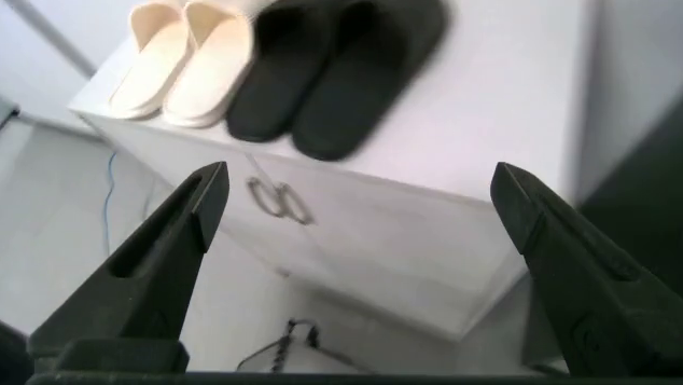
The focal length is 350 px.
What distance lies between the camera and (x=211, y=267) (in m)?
1.178

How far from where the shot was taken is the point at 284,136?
366 mm

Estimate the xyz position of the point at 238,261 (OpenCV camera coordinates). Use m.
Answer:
(-0.343, 0.229, 1.170)

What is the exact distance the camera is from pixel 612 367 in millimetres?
69

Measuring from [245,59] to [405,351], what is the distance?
921mm

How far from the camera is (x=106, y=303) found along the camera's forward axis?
2.64 inches

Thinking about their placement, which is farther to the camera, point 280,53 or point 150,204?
point 150,204

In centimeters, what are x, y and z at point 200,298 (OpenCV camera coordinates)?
(-46.2, 34.7, 115.1)

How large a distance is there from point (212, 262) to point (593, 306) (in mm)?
1229

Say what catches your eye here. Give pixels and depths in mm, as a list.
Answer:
- black slippers (335, 63): 364 mm
- handles (278, 201): 502 mm

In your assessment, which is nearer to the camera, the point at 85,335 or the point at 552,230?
the point at 85,335

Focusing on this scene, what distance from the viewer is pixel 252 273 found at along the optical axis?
1.152 metres

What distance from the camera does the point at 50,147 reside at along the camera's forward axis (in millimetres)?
1487

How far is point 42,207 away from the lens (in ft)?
4.594

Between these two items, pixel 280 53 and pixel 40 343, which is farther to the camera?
pixel 280 53

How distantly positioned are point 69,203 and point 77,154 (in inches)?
8.37

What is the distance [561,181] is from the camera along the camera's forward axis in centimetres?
29.4
